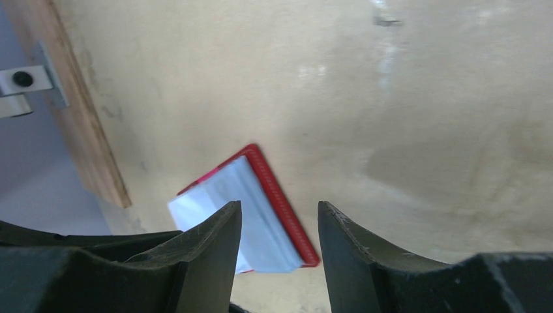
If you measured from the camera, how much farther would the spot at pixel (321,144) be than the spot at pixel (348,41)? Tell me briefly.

Around 0.033 metres, I think.

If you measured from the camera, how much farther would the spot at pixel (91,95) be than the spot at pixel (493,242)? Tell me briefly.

Around 0.271 metres, I think.

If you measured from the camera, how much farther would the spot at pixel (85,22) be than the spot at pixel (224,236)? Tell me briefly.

Around 0.223 metres, I think.

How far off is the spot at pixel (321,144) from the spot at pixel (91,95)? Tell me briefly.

Just about 0.383 metres.

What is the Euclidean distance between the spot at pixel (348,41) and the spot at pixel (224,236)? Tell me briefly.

Around 0.108 metres.

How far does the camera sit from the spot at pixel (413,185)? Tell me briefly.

Roughly 0.145 metres from the viewpoint.

